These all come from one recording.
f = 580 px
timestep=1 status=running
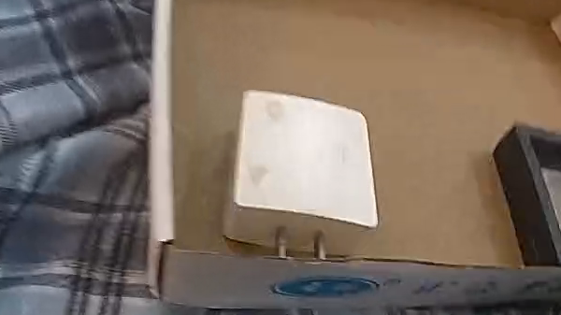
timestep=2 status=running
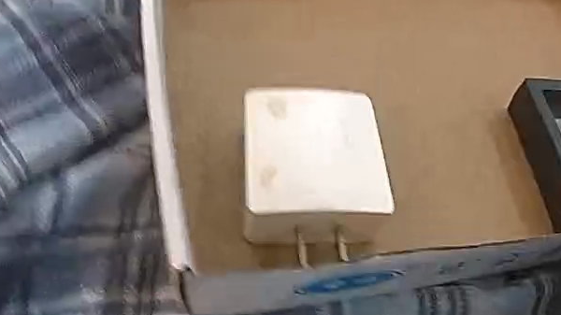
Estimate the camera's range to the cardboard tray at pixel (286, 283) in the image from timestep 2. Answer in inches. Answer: 6.1 in.
